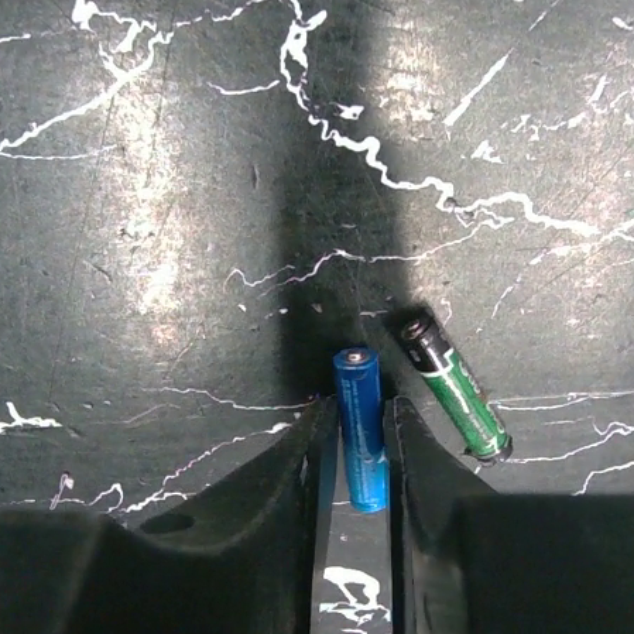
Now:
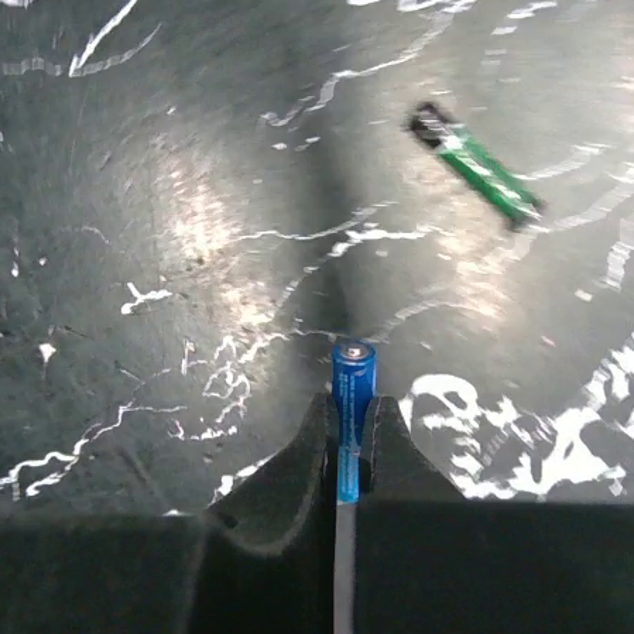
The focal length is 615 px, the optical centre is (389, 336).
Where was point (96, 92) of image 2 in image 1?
[25, 184]
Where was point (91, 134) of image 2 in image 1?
[3, 229]
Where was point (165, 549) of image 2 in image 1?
on the gripper
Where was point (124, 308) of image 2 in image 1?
out of view
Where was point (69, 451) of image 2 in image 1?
out of view
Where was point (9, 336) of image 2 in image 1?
out of view
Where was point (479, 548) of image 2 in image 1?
on the gripper
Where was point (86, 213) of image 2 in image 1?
out of view
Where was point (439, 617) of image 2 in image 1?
on the gripper
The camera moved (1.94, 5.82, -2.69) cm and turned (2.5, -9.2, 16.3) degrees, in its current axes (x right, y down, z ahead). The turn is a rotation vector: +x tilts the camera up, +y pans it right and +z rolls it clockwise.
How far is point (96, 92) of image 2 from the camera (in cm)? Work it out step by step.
Match in image 1: (25, 184)
Lens distortion: small
Without the rotation = (25, 184) rotated by (-2.5, 9.2, -16.3) degrees = (127, 308)
Parallax in y = 308 − 92 = 216 px
Pixels from centre = 308 − 336 = -28 px
Depth = (focal length × move down − pixels from centre × move ahead) ÷ parallax = (615 × 5.82 − (-28) × (-2.69)) ÷ 216 = (3579.3 − 75.32) ÷ 216 = 3503.98 ÷ 216 = 16.2 cm
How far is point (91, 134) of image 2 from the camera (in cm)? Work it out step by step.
Match in image 1: (3, 229)
Lens distortion: small
Without the rotation = (3, 229) rotated by (-2.5, 9.2, -16.3) degrees = (120, 353)
Parallax in y = 353 − 134 = 219 px
Pixels from centre = 353 − 336 = 17 px
Depth = (focal length × move down − pixels from centre × move ahead) ÷ parallax = (615 × 5.82 − 17 × (-2.69)) ÷ 219 = (3579.3 − (-45.73)) ÷ 219 = 3625.03 ÷ 219 = 16.6 cm
